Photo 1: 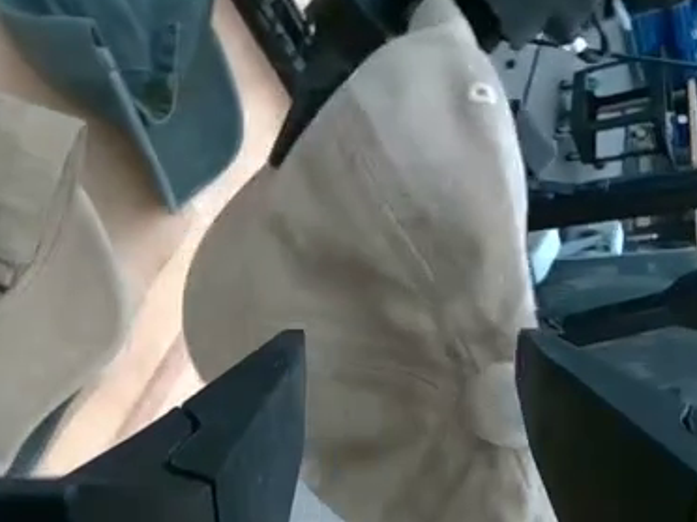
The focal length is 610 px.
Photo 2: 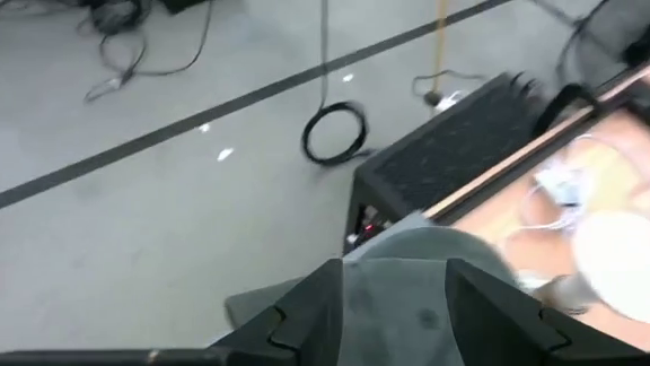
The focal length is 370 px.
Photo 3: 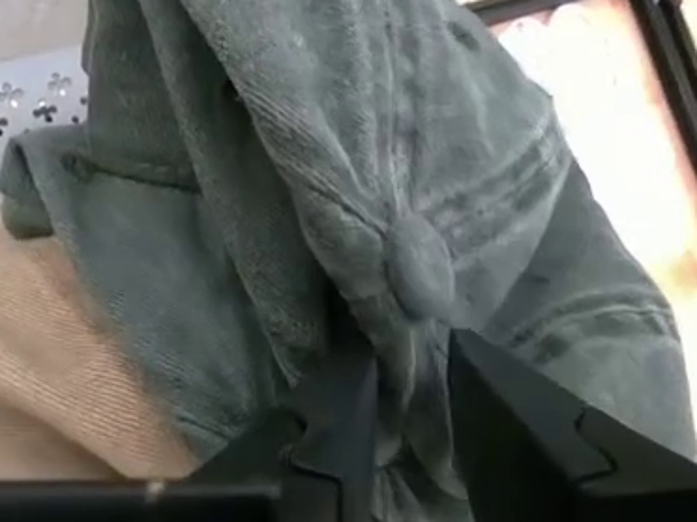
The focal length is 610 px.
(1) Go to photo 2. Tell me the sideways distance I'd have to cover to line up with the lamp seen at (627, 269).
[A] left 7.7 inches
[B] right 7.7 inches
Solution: [B] right 7.7 inches
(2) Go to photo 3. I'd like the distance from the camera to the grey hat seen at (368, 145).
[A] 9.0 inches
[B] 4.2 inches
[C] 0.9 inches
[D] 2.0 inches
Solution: [B] 4.2 inches
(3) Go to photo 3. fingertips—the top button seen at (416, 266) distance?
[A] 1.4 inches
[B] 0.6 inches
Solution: [B] 0.6 inches
